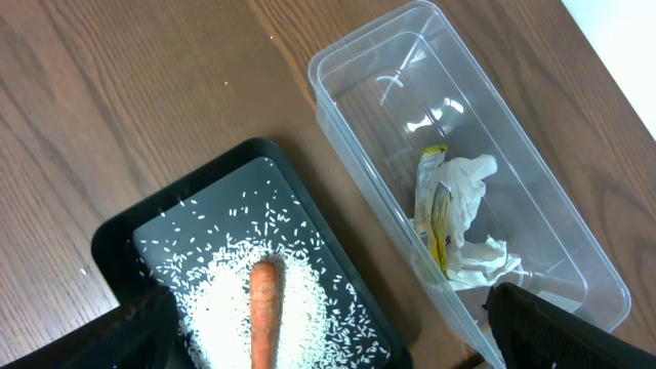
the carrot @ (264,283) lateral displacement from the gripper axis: 60 millimeters to the left
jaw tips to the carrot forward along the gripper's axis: 168 millimeters
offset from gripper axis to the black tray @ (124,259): 198 millimeters to the left / 133 millimeters down
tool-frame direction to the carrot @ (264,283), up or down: down
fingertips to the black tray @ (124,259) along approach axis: 183 millimeters
